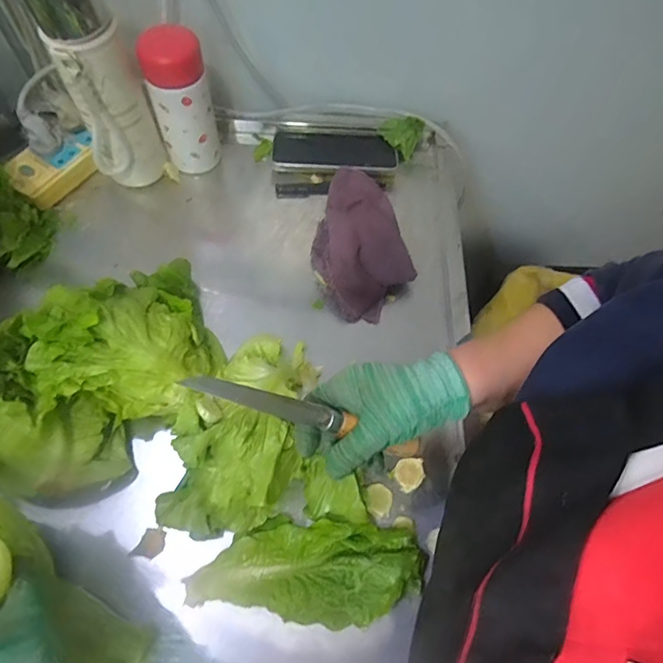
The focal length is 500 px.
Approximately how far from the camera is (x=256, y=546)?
43.5cm

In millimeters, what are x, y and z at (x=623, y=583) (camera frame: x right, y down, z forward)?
(121, 104, 206)

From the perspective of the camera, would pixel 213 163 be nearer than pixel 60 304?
No

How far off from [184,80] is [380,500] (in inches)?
18.54

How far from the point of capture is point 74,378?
416mm

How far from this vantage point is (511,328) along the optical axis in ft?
1.293

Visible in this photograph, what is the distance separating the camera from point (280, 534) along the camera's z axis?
1.443ft

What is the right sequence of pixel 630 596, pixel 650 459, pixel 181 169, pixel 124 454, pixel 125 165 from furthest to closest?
pixel 181 169 → pixel 125 165 → pixel 124 454 → pixel 650 459 → pixel 630 596

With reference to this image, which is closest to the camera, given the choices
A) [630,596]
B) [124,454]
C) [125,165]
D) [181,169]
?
[630,596]

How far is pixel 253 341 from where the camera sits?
1.677ft

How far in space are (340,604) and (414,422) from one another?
0.182 m

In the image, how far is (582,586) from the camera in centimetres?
21.8

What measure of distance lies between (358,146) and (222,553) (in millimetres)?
526

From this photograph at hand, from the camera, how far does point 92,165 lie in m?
0.570

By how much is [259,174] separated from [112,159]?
175mm

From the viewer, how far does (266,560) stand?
429mm

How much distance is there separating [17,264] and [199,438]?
333 mm

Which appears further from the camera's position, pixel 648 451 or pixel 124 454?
pixel 124 454

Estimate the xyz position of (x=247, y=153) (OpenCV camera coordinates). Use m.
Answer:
(-0.112, -0.237, 0.665)

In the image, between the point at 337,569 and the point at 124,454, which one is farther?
the point at 124,454

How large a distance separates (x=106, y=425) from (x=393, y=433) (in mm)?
266

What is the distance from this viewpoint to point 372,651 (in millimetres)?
403

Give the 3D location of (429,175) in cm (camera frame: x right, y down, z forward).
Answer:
(12.9, -20.5, 65.5)
